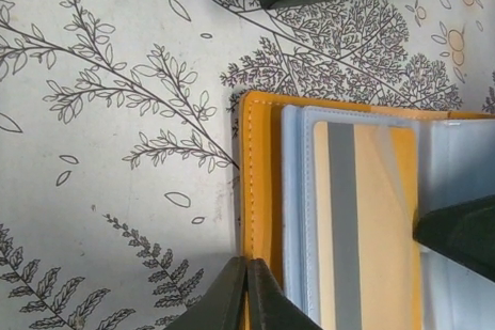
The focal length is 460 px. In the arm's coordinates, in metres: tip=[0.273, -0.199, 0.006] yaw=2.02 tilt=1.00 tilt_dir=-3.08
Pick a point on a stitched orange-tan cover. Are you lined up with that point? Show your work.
Stitched orange-tan cover: pixel (260, 194)
Where the gripper would land, going straight down: (240, 266)
Gap right in the image ≈ 0.005 m
Gap up in the image ≈ 0.024 m
Image right, in the arm's axes = (cos(yaw), sin(yaw)) = (cos(2.02), sin(2.02)) = (-0.434, 0.901)
Image up, in the arm's axes = (-sin(yaw), cos(yaw)) = (-0.901, -0.434)
Move = gap right · image right + gap up · image up = 0.005 · (-0.434, 0.901) + 0.024 · (-0.901, -0.434) = (-0.024, -0.006) m
Goal = tip + move = (0.273, -0.199) + (-0.024, -0.006) = (0.249, -0.205) m
Length of the move = √((-0.024)² + (-0.006)²) = 0.025 m
Lined up (within 0.02 m)? 0.025 ≥ 0.02, so no
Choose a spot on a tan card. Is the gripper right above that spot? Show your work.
Tan card: pixel (365, 231)
Where the gripper would land, going straight down: (240, 266)
Gap right in the image ≈ 0.042 m
Gap up in the image ≈ 0.012 m
Image right, in the arm's axes = (cos(yaw), sin(yaw)) = (cos(2.02), sin(2.02)) = (-0.434, 0.901)
Image up, in the arm's axes = (-sin(yaw), cos(yaw)) = (-0.901, -0.434)
Move = gap right · image right + gap up · image up = 0.042 · (-0.434, 0.901) + 0.012 · (-0.901, -0.434) = (-0.029, 0.033) m
Goal = tip + move = (0.273, -0.199) + (-0.029, 0.033) = (0.244, -0.166) m
Length of the move = √((-0.029)² + 0.033²) = 0.044 m
Lined up (within 0.02 m)? 0.044 ≥ 0.02, so no
